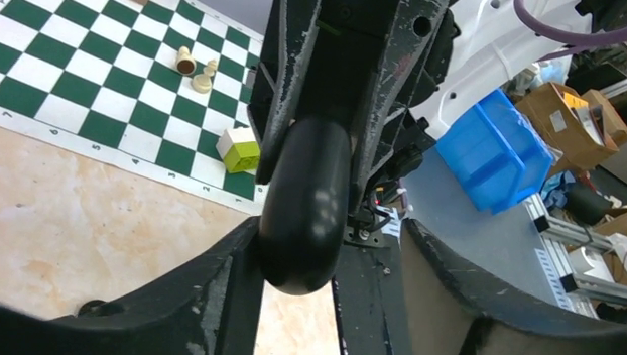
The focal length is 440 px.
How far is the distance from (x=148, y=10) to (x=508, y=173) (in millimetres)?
584

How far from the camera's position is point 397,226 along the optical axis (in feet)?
1.995

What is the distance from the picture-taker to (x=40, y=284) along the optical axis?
1.097 feet

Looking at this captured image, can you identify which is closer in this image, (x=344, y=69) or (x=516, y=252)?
(x=344, y=69)

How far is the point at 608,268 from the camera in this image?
0.924 m

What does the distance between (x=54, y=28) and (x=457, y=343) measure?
535 millimetres

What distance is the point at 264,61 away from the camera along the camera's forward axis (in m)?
0.202

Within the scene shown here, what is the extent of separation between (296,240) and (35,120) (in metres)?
0.389

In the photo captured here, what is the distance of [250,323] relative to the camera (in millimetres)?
117

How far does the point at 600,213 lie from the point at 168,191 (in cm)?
301.8

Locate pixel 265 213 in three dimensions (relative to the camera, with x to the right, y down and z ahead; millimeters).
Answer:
(-13, 10, 122)

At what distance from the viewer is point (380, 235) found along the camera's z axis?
0.569 metres

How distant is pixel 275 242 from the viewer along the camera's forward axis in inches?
4.58

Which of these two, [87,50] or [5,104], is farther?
[87,50]

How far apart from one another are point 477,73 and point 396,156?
0.438 feet

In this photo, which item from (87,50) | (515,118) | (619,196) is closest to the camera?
(87,50)

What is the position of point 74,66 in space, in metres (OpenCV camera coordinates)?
(-0.250, -0.116, 0.460)

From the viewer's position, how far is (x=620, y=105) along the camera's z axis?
3941 mm

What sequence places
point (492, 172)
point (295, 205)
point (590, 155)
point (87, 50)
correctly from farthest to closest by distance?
point (590, 155), point (492, 172), point (87, 50), point (295, 205)

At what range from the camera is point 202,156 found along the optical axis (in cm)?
48.8

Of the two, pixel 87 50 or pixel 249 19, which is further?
pixel 249 19

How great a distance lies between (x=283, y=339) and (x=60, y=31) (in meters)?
0.401

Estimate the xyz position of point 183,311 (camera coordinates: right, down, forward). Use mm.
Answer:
(-21, 22, 72)
